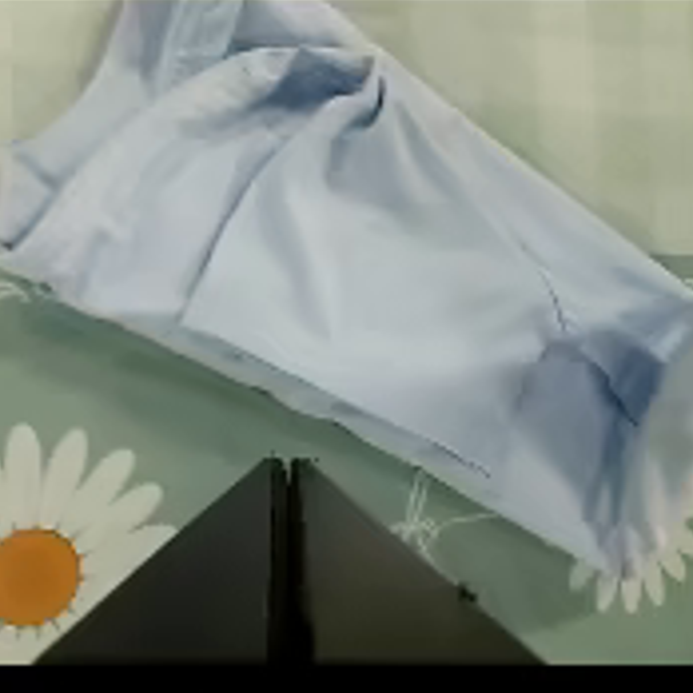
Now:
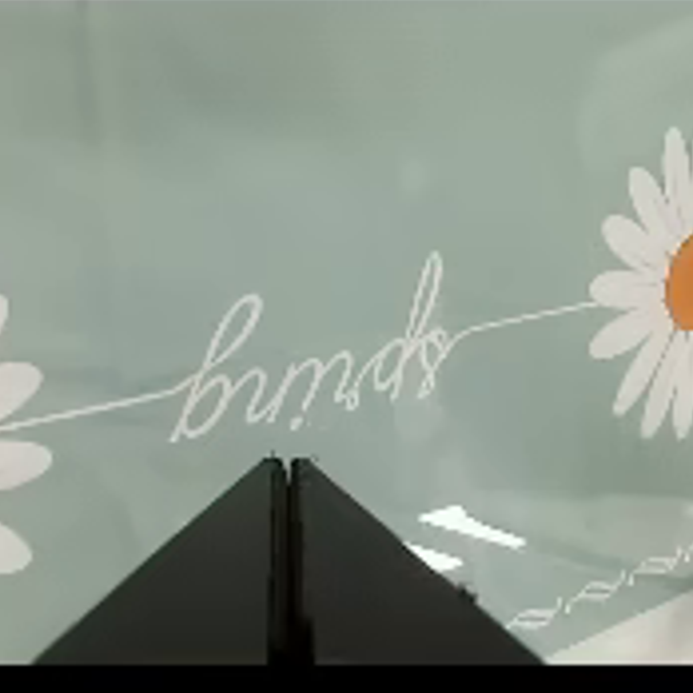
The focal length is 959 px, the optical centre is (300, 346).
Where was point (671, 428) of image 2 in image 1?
[637, 611]
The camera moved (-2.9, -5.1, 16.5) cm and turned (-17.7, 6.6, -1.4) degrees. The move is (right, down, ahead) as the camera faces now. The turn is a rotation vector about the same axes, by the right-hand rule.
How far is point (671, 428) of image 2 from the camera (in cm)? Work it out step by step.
In image 1: (637, 611)
Lens distortion: small
Corrected for the turn = (637, 611) rotated by (17.7, -6.6, 1.4) degrees = (504, 311)
Parallax in x = 504 - 671 = -167 px
Pixels from centre = 504 - 300 = 204 px
Depth = (focal length * move right - pixels from centre * move ahead) / parallax = (959 * (-2.9) - 204 * 16.5) / (-167) = (-2781.1 - 3366) / (-167) = -6147.1 / (-167) = 36.8 cm
